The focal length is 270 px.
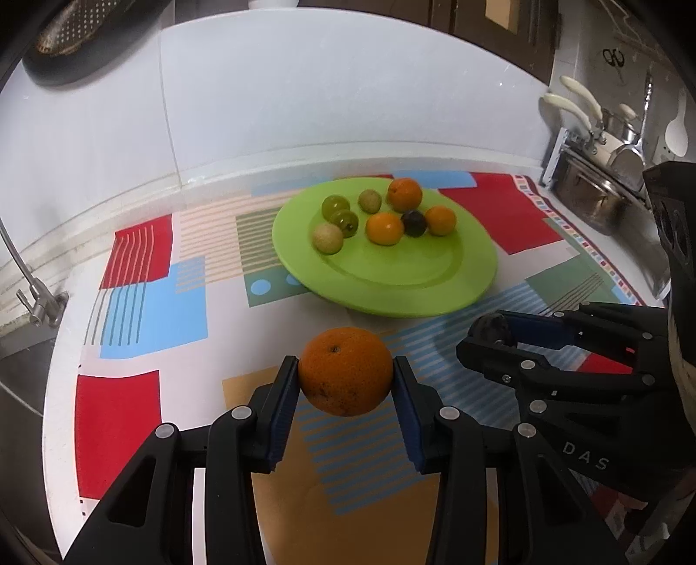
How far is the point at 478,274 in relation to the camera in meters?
0.216

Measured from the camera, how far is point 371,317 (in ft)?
0.652

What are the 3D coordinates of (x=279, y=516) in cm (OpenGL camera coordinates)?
(-3.5, -12.0, -10.5)

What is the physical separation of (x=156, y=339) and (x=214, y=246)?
0.115m

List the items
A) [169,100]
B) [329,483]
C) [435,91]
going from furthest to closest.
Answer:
[435,91] → [169,100] → [329,483]

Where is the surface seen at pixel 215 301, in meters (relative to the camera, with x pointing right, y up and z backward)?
(-0.107, -0.006, -0.202)

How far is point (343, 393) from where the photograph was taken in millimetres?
97

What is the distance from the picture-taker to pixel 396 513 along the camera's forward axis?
0.109 meters

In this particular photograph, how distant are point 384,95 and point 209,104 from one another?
21.4cm

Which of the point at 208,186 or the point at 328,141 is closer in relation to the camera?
the point at 208,186

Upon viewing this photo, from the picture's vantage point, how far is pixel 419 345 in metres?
0.185

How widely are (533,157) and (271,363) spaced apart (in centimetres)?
65.5

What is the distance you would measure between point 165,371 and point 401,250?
228 millimetres

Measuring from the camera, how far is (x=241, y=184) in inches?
11.16

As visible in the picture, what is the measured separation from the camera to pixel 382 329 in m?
0.193

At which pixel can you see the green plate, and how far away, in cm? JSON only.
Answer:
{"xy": [456, 278], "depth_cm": 21.7}

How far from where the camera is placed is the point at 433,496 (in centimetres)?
11.5

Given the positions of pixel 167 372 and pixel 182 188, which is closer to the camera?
pixel 167 372

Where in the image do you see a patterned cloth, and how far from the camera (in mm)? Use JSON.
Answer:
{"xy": [143, 300], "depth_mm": 195}
